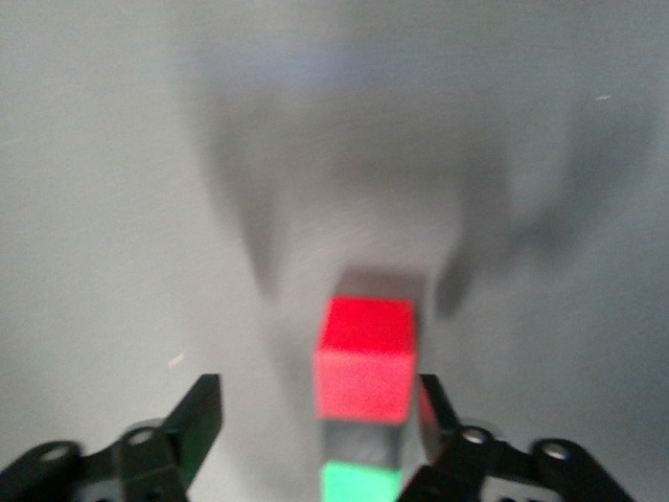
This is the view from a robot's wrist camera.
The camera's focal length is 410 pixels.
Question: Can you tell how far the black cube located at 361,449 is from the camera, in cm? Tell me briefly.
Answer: The depth is 18.3 centimetres.

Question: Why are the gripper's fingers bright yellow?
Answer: They aren't yellow; the gripper's fingers are black.

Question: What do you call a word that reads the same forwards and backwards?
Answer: It's called a palindrome.

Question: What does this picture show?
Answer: A wrist camera view shows black gripper fingers on either side of a line of colored blocks on a plain grey surface, with blurry shadows across it.

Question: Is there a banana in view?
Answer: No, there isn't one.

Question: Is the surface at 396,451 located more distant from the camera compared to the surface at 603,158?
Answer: Yes.

